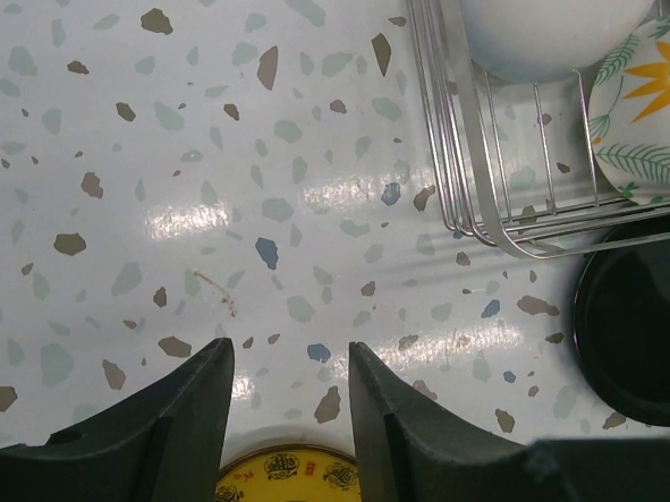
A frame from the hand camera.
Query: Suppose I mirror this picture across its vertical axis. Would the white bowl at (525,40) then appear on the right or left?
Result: left
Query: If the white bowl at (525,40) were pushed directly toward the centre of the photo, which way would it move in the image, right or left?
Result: left
